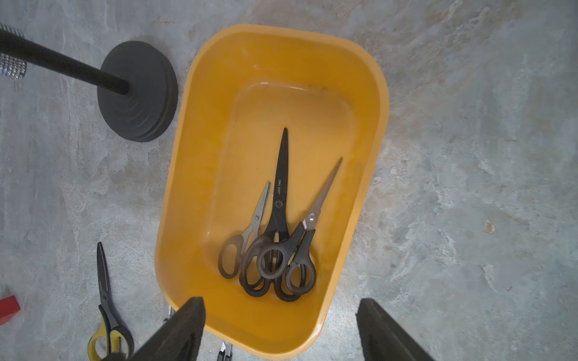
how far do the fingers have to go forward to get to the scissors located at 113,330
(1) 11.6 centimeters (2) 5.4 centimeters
1
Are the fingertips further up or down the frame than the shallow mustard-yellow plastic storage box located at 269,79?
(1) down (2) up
1
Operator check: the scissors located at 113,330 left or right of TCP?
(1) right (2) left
2
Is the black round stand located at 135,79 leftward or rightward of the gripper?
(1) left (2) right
1
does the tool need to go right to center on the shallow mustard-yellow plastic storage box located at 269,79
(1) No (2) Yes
1
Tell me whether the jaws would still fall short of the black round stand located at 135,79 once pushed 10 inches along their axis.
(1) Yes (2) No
2
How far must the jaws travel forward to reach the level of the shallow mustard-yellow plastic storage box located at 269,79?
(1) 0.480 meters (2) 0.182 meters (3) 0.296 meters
2
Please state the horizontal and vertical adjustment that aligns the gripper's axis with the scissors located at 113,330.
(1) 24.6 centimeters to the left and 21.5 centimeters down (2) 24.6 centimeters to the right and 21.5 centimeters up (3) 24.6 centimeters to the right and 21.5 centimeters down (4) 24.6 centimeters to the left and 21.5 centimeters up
1
